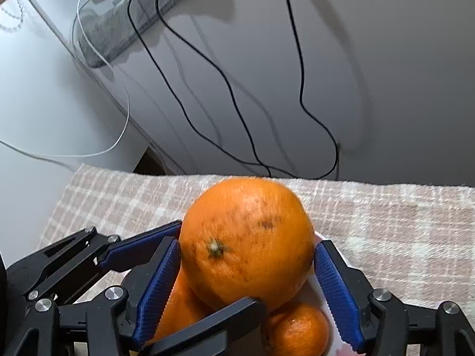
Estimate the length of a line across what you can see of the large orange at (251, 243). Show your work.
True span ≈ 6.3 cm
Endpoints: (179, 242), (313, 245)
Span in pixels = sqrt((313 - 179)^2 + (245 - 242)^2) = 134 px
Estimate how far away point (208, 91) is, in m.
0.408
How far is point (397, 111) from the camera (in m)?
0.300
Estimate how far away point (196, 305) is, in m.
0.126
